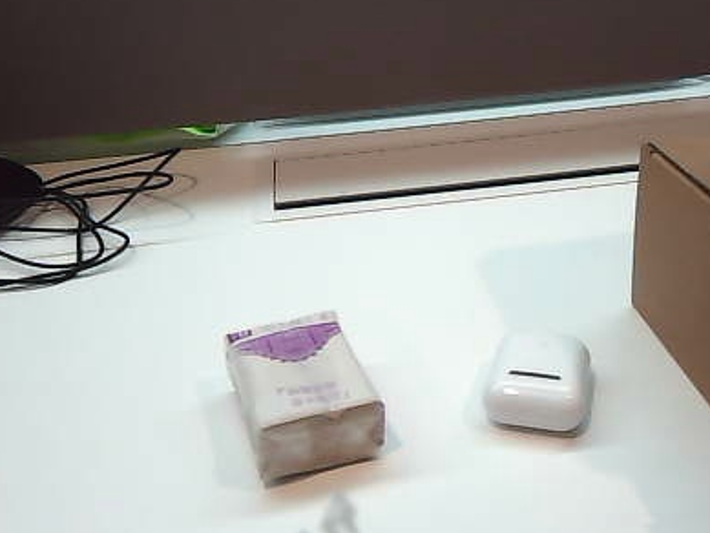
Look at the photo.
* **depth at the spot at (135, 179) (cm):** 65
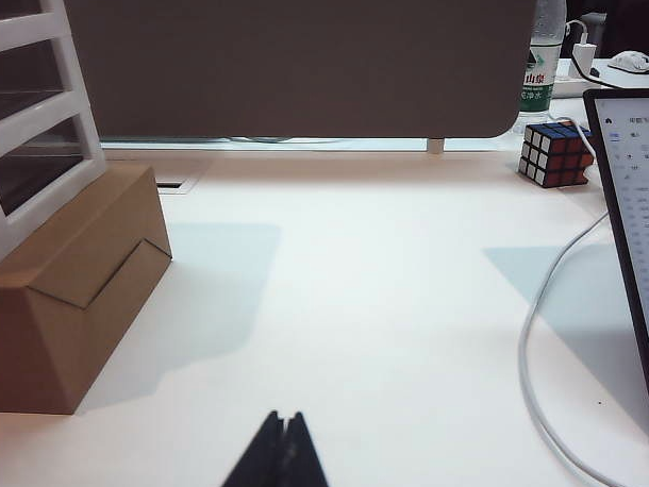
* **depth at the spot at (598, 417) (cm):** 28
